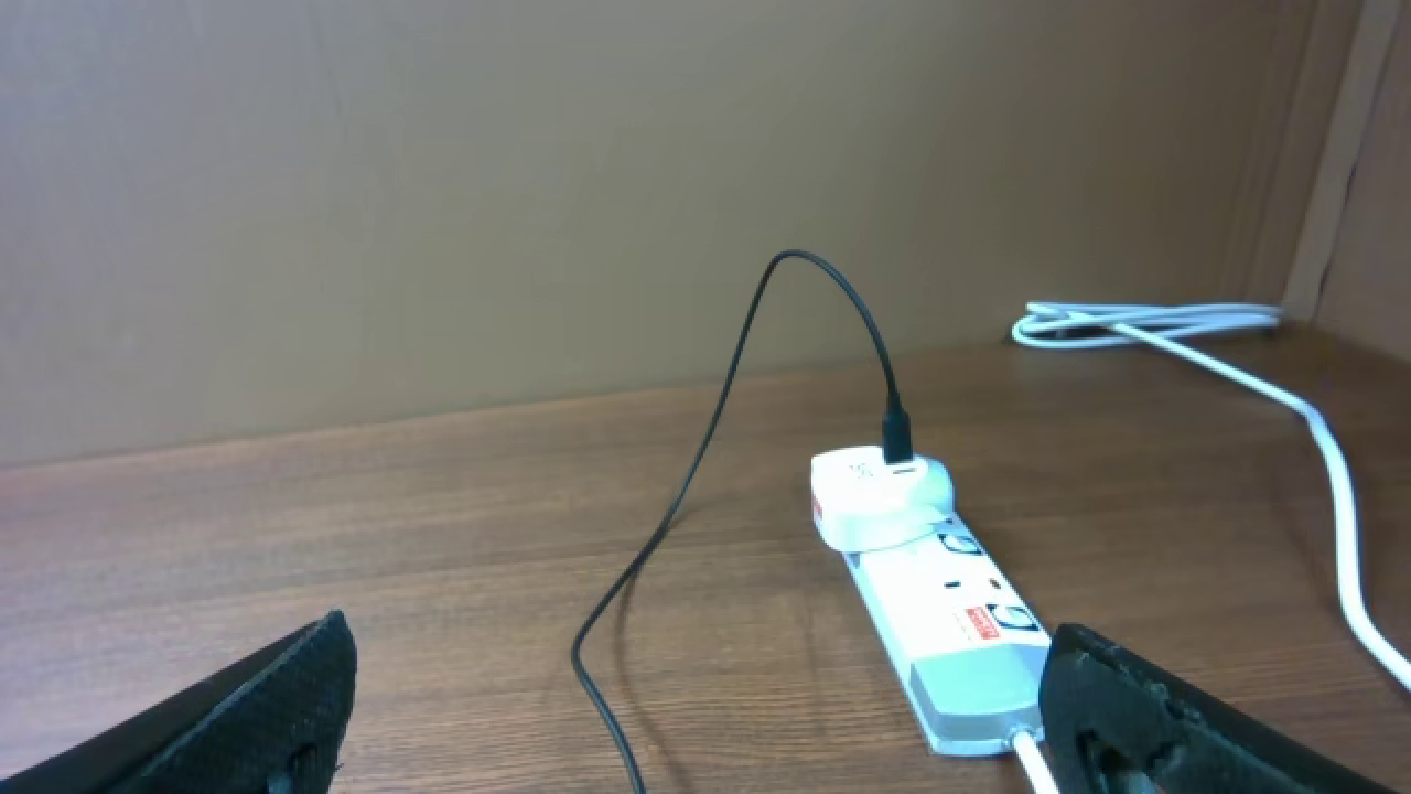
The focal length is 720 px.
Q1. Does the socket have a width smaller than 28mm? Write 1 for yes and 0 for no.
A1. 0

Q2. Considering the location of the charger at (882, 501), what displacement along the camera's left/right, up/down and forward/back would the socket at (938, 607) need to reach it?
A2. 17mm left, 43mm up, 32mm forward

